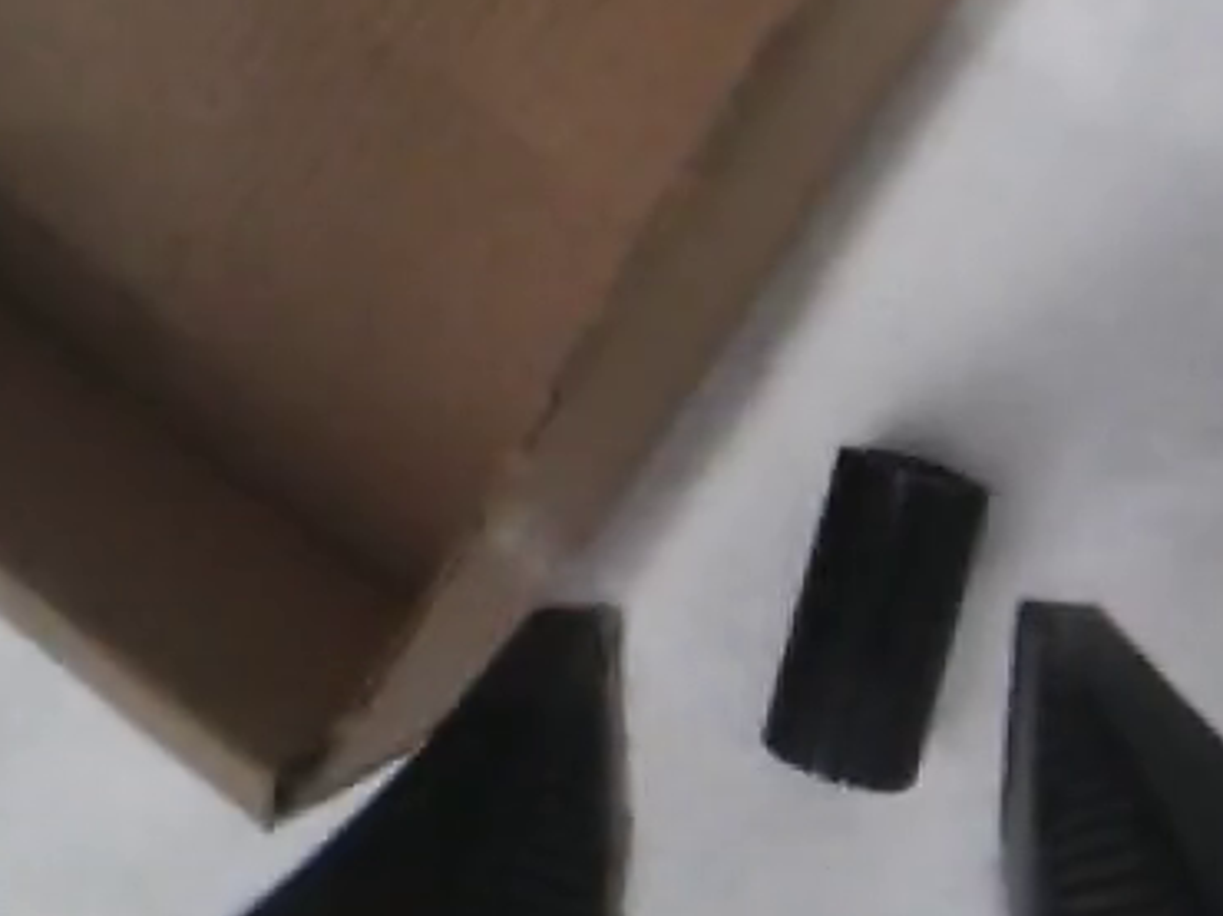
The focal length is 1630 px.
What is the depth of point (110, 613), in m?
0.158
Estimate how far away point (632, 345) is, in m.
0.155
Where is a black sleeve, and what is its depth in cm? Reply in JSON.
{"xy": [877, 616], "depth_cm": 17.1}
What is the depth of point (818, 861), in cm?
18.7
